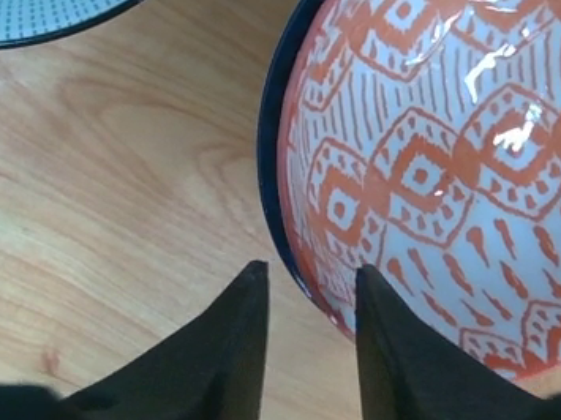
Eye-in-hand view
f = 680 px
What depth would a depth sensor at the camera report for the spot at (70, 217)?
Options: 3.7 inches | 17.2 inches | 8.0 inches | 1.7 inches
8.0 inches
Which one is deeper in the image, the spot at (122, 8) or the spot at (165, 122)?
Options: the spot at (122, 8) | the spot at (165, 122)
the spot at (165, 122)
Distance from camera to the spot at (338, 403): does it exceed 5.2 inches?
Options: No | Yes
Yes
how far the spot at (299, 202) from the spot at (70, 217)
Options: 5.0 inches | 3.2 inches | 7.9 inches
3.2 inches
